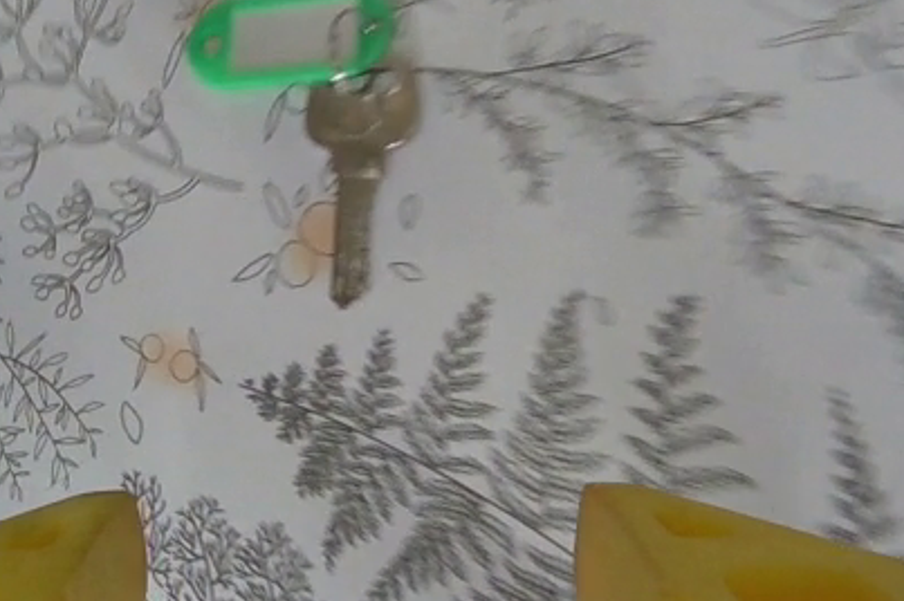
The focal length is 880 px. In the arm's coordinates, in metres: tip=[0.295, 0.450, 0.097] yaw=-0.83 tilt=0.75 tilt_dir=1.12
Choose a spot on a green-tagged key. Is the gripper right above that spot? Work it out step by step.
Green-tagged key: at (333, 97)
Going straight down, the gripper lands at: (492, 478)
Offset right in the image ≈ -0.030 m
Offset up in the image ≈ 0.079 m
Image right, in the arm's axes = (cos(yaw), sin(yaw)) = (cos(-0.83), sin(-0.83)) = (0.675, -0.738)
Image up, in the arm's axes = (-sin(yaw), cos(yaw)) = (0.738, 0.675)
Move = offset right * image right + offset up * image up = -0.030 * (0.675, -0.738) + 0.079 * (0.738, 0.675) = (0.038, 0.075) m
Goal = tip + move = (0.295, 0.450) + (0.038, 0.075) = (0.333, 0.525) m
Length of the move = sqrt(0.038^2 + 0.075^2) = 0.084 m
Lined up (within 0.02 m)? 0.084 >= 0.02, so no
